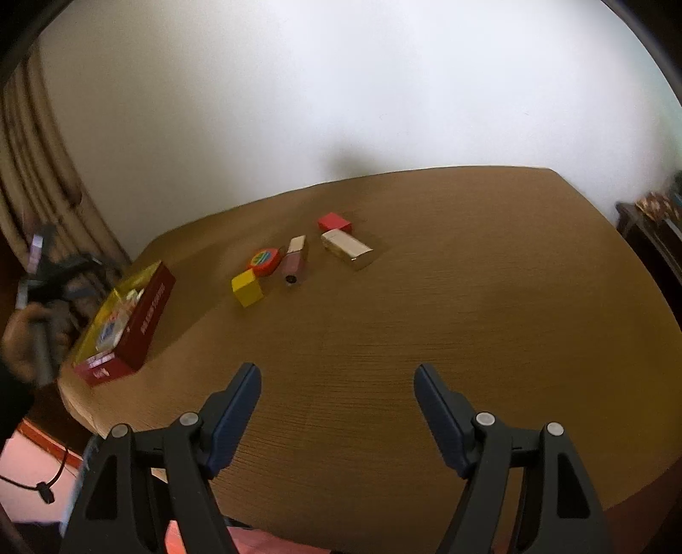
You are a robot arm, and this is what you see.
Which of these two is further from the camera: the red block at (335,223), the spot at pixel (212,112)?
The spot at pixel (212,112)
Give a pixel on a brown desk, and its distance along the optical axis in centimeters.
(469,307), 23.5 centimeters
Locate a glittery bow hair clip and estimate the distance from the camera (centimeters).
I can't spot any glittery bow hair clip.
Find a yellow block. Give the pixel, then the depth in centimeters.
(247,290), 32.1 centimeters
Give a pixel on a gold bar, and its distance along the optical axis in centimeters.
(346,248), 32.8 centimeters
